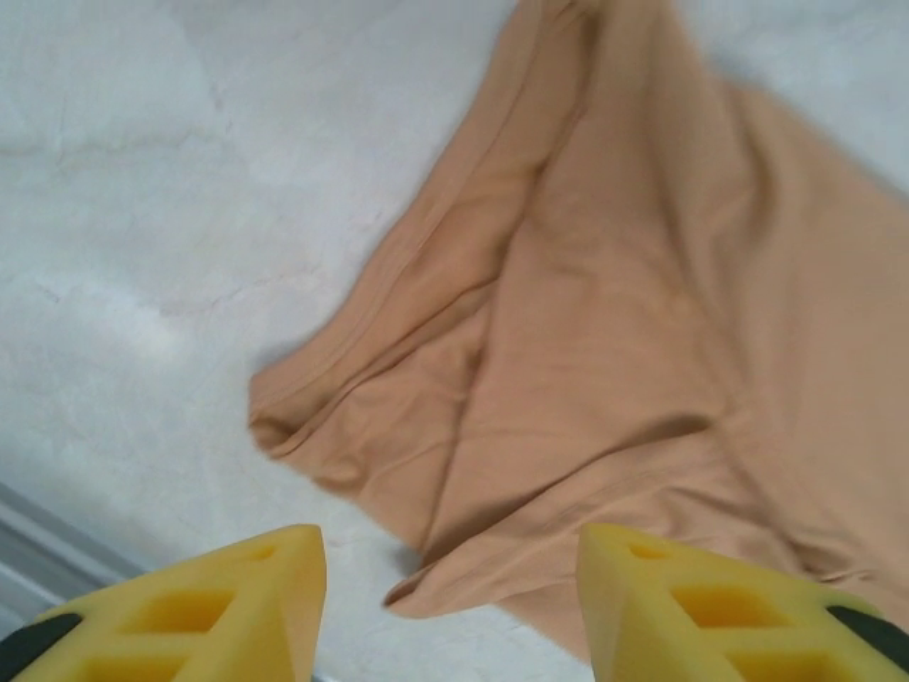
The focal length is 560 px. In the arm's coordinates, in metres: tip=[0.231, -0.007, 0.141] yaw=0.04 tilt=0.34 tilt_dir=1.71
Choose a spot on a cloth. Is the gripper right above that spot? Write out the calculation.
Cloth: at (629, 311)
Going straight down, the gripper lands at: (460, 397)
Gap right in the image ≈ 0.064 m
Gap up in the image ≈ 0.033 m
Image right, in the arm's axes = (cos(yaw), sin(yaw)) = (cos(0.04), sin(0.04)) = (0.999, 0.040)
Image up, in the arm's axes = (-sin(yaw), cos(yaw)) = (-0.040, 0.999)
Move = gap right · image right + gap up · image up = 0.064 · (0.999, 0.040) + 0.033 · (-0.040, 0.999) = (0.063, 0.036) m
New position = tip + move = (0.231, -0.007) + (0.063, 0.036) = (0.294, 0.029) m
Length of the move = √(0.063² + 0.036²) = 0.073 m
Lined up (within 0.02 m)? 0.073 ≥ 0.02, so no
